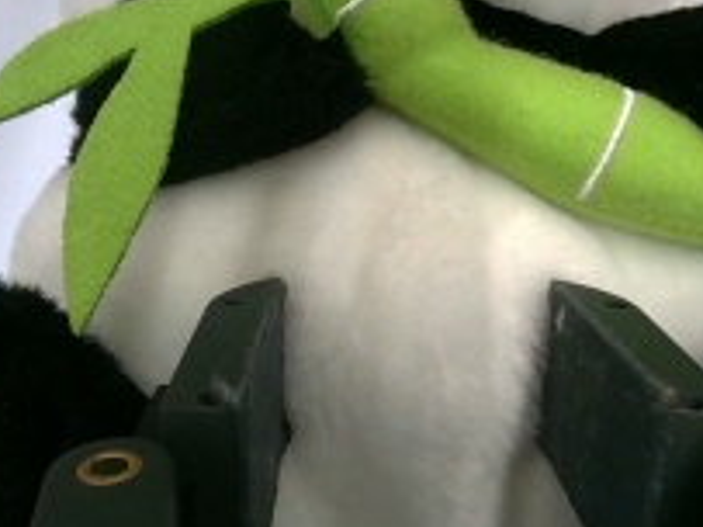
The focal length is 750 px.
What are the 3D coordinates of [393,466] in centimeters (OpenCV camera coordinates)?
(0.5, 2.6, 9.7)

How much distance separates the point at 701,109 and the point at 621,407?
0.052 m

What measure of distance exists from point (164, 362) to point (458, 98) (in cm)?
5.5

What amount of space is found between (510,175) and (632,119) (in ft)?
0.066

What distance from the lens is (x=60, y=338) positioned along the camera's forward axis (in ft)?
0.305

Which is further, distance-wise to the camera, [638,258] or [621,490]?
[638,258]

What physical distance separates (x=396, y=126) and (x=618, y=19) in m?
0.050

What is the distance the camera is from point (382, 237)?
0.102 m

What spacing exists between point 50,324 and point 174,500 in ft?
0.132

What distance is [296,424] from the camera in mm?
101

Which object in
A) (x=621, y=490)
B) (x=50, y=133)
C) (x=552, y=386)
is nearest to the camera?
(x=621, y=490)

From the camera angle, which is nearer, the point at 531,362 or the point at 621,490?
the point at 621,490

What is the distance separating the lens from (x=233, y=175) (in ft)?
0.371

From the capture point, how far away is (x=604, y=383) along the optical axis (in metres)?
0.081

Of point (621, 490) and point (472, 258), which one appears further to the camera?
point (472, 258)

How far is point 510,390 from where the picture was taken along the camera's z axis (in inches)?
3.75

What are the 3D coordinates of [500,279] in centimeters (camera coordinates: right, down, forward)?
(1.9, 0.2, 9.8)

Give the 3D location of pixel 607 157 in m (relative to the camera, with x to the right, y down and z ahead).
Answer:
(0.033, -0.014, 0.098)

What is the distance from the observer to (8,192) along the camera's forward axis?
23.2 cm

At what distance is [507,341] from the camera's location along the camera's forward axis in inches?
3.78

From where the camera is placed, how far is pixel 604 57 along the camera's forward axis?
0.124m

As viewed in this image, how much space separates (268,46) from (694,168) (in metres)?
0.060

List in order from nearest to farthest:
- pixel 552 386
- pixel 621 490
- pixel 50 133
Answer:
pixel 621 490 → pixel 552 386 → pixel 50 133
